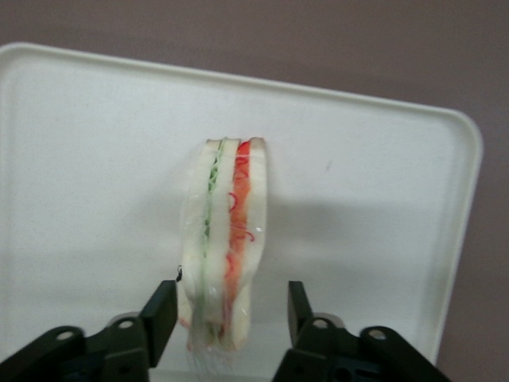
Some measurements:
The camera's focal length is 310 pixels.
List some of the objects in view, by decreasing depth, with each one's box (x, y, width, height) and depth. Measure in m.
white tray: [0, 44, 482, 336], 0.248 m
wrapped sandwich: [178, 138, 88, 215], 0.189 m

